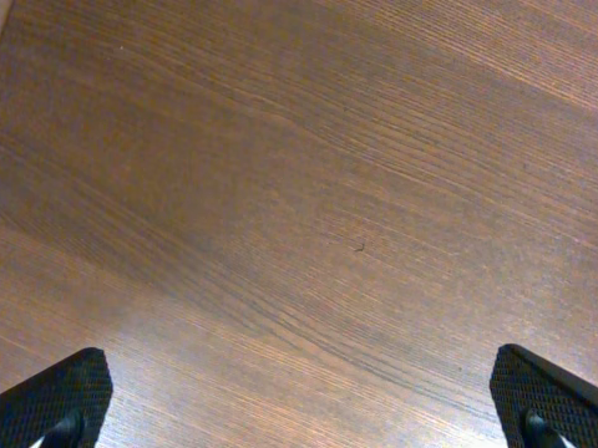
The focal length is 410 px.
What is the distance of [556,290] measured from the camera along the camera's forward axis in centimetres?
32.9

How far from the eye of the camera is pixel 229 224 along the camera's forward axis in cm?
34.5

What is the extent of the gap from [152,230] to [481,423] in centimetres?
32.5

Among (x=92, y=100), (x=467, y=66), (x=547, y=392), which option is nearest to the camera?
(x=547, y=392)

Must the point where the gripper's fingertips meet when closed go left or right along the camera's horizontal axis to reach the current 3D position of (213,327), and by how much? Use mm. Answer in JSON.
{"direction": "left", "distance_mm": 74}

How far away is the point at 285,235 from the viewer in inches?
13.49

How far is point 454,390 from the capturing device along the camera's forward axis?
1.107 ft

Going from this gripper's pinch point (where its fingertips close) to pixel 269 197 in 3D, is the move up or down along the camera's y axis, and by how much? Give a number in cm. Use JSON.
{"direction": "up", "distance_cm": 5.7}

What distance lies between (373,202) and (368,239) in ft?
0.10

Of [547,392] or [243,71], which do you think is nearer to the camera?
[547,392]

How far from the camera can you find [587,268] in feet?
1.07

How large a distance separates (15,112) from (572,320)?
508 millimetres

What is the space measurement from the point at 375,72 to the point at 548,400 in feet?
1.00

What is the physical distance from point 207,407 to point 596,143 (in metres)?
0.39

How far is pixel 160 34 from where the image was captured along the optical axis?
1.128 feet

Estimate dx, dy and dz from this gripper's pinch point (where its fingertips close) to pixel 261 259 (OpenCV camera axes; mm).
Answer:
(-32, -4, 250)

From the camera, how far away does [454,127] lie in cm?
33.0

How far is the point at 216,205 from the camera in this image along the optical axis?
346 mm

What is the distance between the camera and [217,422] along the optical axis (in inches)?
13.86

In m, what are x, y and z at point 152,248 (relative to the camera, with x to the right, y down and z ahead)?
(-0.126, 0.021, 0.351)

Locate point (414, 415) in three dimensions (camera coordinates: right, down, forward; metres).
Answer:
(0.098, 0.163, 0.341)

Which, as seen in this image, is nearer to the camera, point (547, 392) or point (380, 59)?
point (547, 392)

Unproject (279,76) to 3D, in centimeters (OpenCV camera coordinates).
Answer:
(-1.6, -12.3, 33.8)

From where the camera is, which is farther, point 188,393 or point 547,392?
point 188,393

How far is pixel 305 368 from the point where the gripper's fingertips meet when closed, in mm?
266

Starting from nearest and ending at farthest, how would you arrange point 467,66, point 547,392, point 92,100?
1. point 547,392
2. point 467,66
3. point 92,100

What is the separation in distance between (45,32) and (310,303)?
12.90 inches
